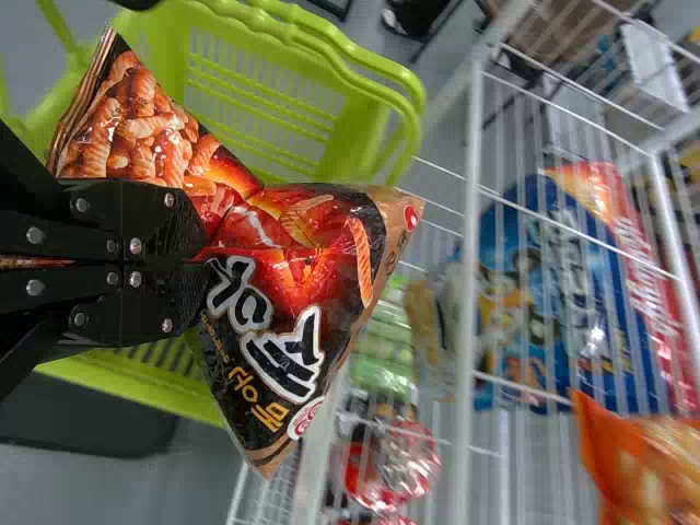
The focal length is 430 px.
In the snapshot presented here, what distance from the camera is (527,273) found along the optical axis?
0.472m

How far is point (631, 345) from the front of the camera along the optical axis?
1.321ft

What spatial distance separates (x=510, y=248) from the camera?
19.40 inches

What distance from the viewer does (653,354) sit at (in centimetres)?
39.9

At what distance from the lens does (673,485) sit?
0.249 meters

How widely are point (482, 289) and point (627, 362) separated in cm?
16.2

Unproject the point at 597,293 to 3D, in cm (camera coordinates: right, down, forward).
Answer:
(23.8, 3.3, 42.1)

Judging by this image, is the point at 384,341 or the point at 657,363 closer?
the point at 657,363

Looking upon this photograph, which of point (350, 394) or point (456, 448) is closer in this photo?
point (456, 448)

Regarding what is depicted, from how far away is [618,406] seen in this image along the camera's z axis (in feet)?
1.268

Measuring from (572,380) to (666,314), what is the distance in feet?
0.372

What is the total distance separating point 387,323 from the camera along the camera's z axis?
816mm

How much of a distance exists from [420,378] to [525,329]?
166 mm

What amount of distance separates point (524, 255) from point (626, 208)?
4.51 inches

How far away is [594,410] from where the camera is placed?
301 mm

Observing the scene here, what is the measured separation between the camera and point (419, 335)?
0.571 meters

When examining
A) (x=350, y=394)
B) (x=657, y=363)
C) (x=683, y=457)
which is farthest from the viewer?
(x=350, y=394)

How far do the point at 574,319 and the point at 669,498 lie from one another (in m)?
0.198

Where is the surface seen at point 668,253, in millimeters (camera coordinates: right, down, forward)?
(328, -7, 446)

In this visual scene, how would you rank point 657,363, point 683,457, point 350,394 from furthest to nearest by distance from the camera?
point 350,394 → point 657,363 → point 683,457

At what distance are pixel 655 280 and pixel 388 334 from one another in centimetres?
46.8

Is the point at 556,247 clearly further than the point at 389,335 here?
No

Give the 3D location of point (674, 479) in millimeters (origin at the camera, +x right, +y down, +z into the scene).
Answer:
(187, 129, 251)
